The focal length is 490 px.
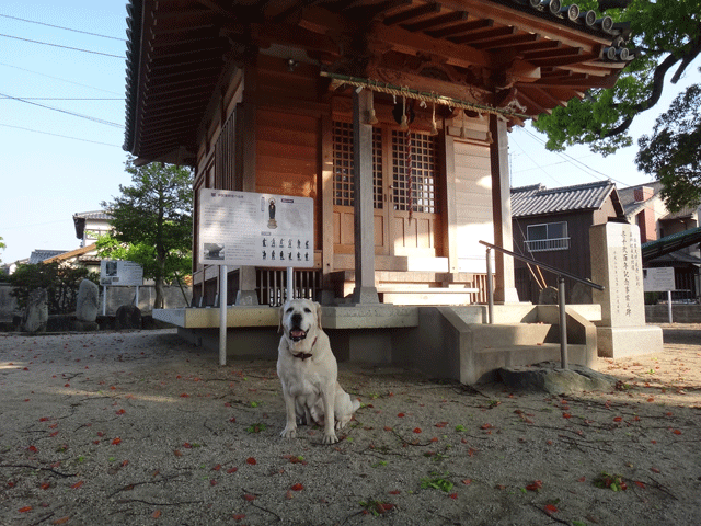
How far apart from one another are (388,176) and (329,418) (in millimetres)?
5305

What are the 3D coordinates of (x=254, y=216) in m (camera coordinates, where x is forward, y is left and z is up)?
(6.12, 1.21, 0.59)

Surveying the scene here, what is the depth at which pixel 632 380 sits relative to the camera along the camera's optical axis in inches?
226

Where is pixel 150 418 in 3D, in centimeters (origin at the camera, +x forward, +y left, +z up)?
(396, 163, -126)

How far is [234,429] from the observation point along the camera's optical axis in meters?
3.75

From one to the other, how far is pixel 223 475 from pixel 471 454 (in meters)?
1.61

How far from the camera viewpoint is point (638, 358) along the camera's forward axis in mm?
7516

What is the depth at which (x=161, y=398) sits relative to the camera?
4.62 m

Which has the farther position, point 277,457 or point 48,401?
point 48,401

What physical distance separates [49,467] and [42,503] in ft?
1.69

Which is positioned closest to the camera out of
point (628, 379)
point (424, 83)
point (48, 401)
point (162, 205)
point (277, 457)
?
point (277, 457)

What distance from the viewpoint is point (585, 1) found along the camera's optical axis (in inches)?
483

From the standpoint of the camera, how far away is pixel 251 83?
23.0 ft

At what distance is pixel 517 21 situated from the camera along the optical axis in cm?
602

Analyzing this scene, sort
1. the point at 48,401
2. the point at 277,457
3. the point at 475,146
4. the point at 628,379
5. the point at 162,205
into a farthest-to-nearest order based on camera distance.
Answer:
the point at 162,205, the point at 475,146, the point at 628,379, the point at 48,401, the point at 277,457

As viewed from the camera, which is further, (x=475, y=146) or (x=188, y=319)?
(x=475, y=146)

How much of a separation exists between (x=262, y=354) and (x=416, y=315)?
90.3 inches

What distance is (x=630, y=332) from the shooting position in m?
7.74

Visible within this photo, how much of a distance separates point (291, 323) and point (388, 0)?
415 cm

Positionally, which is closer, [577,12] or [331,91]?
[577,12]

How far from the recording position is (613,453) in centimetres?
333

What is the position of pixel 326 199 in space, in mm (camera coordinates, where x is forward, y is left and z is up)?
(7512, 363, 972)

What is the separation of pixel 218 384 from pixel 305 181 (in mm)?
3514
